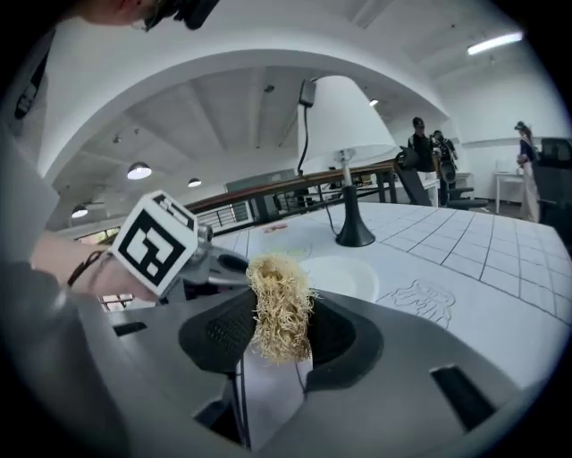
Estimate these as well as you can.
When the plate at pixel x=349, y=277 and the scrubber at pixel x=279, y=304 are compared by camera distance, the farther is the plate.
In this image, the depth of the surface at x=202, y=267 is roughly 13 cm.
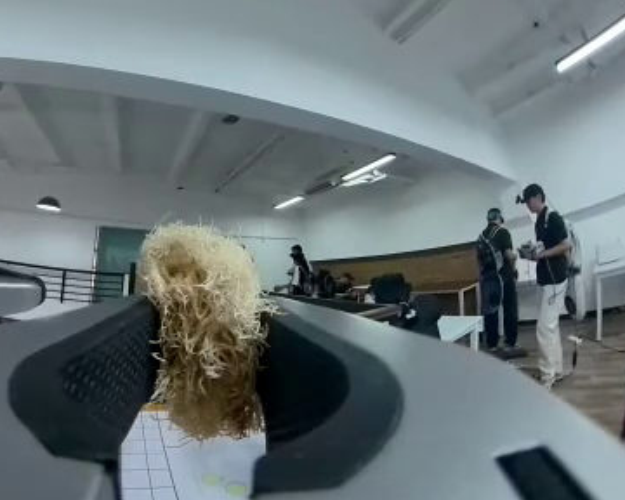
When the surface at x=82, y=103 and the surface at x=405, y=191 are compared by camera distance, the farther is the surface at x=405, y=191.
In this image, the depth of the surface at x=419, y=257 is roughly 533 cm.
